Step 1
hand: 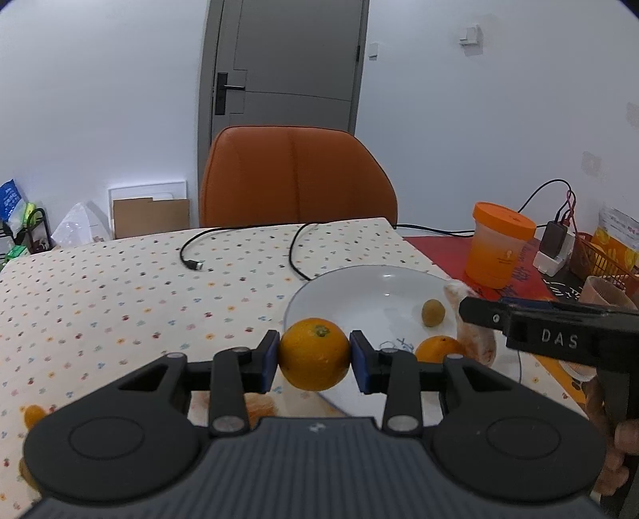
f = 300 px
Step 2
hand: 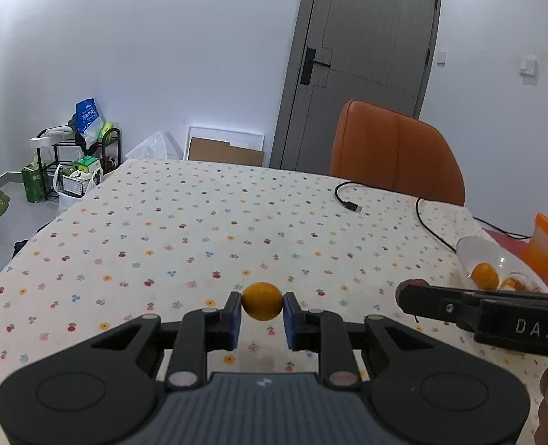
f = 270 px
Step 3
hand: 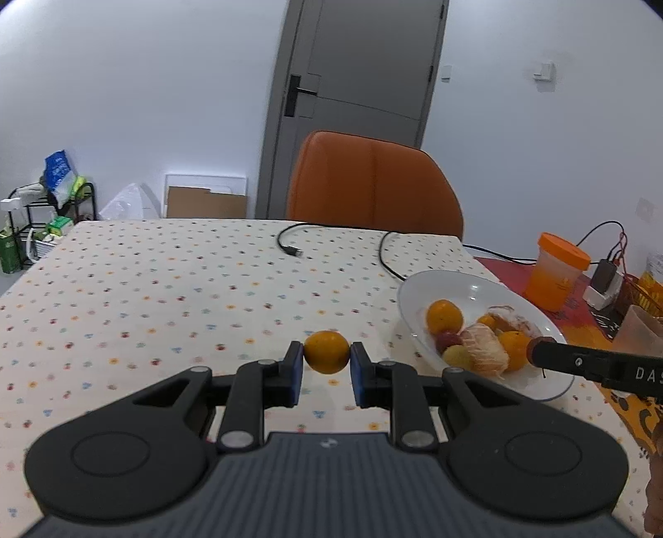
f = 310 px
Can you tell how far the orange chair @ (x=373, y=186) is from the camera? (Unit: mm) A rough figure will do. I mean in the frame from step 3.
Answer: 699 mm
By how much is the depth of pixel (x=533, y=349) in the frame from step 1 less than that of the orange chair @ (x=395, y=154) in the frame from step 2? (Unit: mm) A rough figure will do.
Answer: 536 mm
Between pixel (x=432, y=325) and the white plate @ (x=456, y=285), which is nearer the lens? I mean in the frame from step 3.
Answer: Pixel (x=432, y=325)
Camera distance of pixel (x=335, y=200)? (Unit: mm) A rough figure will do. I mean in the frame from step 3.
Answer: 622 mm
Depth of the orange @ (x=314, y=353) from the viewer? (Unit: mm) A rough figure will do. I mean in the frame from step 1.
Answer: 130 mm
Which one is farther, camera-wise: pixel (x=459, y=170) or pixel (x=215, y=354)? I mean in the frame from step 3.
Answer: Pixel (x=459, y=170)
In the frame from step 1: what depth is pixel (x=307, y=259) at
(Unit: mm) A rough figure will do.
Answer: 397 mm
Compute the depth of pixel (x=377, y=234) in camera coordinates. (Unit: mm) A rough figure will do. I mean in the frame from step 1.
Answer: 494 mm
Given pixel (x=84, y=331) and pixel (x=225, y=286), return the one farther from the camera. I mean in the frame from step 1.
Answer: Pixel (x=225, y=286)
